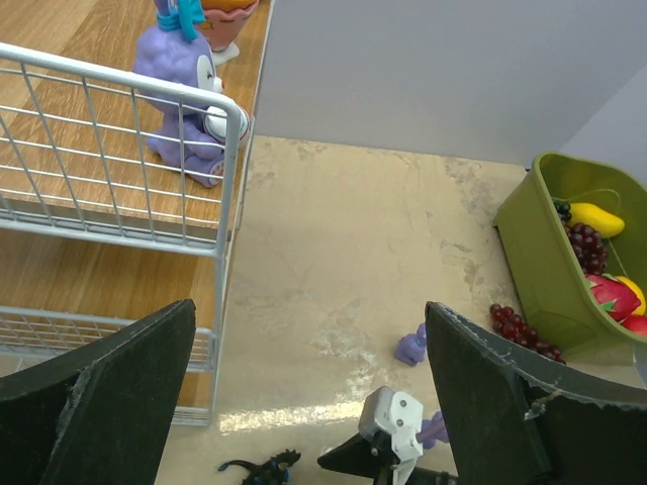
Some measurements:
what sideways move puts the gripper in line with the wooden board @ 99,32? In m, please. Roughly is fine. Digits only. Use signs: + is left.
Answer: 0.11
How far must I push the gripper forward so the fingertips line up with the wooden board @ 99,32? In m, please. Roughly is fine. Digits only.
Answer: 0.14
